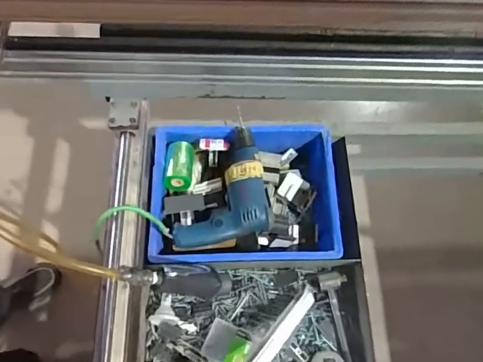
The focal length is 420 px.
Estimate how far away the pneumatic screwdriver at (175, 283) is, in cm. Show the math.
Opposite edges: (118, 268), (232, 286)
Real size parallel to the image plane ≈ 19.1 cm
Apparent size = √((232 - 118)² + (286 - 268)²) = 115 px
Distance = focal length × real size / apparent size = 420 × 19.1 / 115 = 69.8 cm
